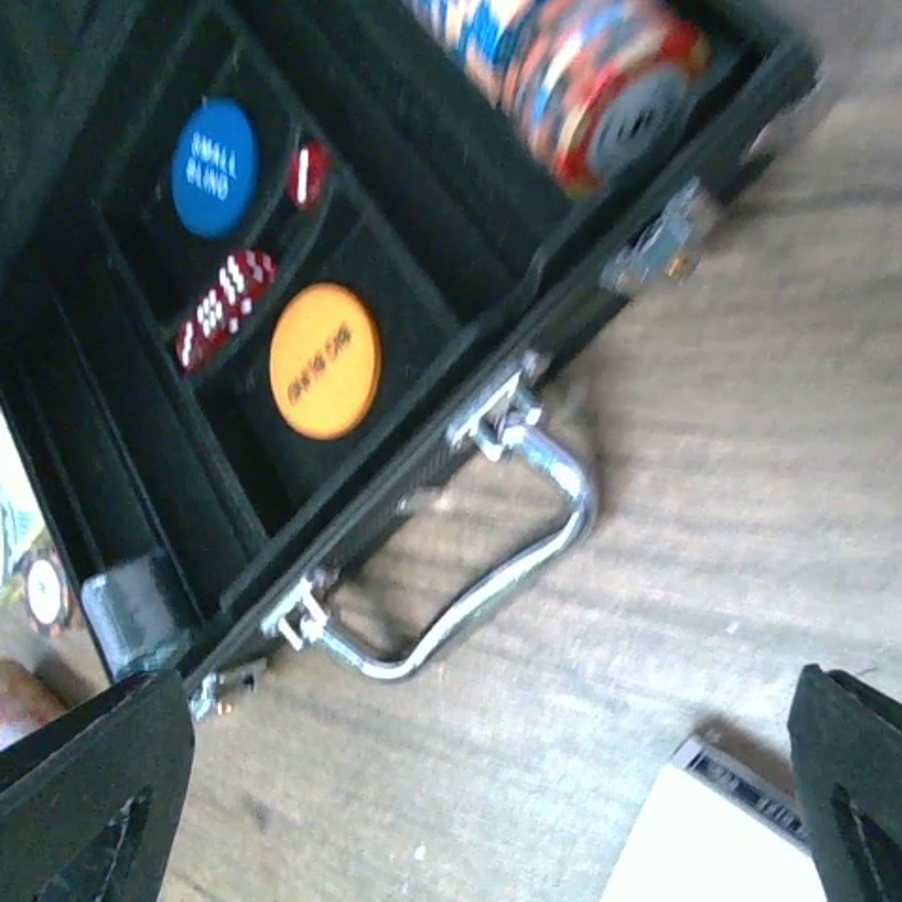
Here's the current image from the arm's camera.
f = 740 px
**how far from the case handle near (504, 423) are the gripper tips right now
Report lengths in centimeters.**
9.8 centimeters

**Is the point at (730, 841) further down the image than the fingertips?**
yes

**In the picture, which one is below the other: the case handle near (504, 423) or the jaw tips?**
the jaw tips

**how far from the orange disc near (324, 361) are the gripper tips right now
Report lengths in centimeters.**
16.8 centimeters

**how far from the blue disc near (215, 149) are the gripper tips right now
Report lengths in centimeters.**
24.9 centimeters

